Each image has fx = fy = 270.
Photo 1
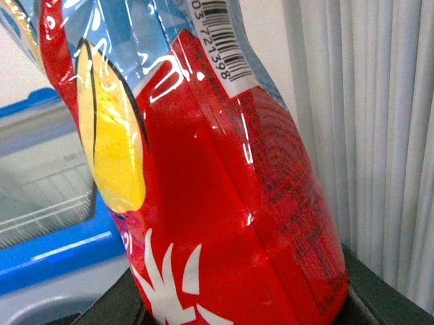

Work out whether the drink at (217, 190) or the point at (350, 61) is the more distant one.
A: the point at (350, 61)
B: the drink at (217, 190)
A
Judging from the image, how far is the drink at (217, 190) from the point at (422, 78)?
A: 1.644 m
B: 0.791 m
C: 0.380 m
C
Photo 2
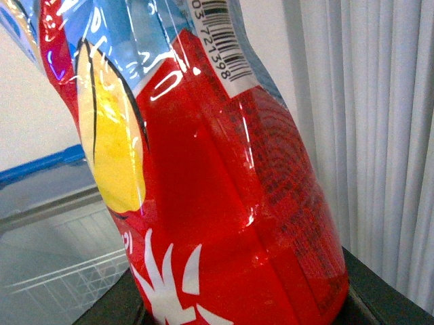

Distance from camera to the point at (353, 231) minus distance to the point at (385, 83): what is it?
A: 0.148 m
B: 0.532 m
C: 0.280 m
C
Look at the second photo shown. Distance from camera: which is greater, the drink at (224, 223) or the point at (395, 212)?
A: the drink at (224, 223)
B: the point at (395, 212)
B
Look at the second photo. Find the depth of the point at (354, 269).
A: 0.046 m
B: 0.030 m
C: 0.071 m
C
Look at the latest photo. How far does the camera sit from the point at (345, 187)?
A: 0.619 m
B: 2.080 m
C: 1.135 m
A
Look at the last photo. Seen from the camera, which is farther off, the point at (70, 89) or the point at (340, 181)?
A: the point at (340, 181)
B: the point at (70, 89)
A
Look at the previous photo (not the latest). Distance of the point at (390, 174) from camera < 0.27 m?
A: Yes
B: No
B
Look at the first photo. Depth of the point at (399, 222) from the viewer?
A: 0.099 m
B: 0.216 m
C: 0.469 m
C
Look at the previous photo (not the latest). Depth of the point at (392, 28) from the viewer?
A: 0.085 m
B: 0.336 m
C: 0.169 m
B
